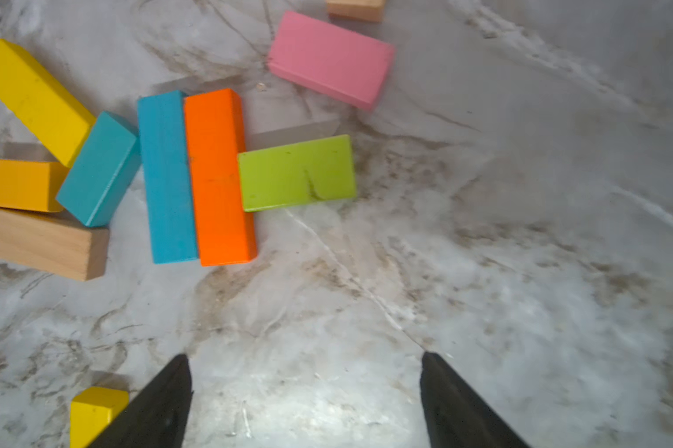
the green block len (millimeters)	59
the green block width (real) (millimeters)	29
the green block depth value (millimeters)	152
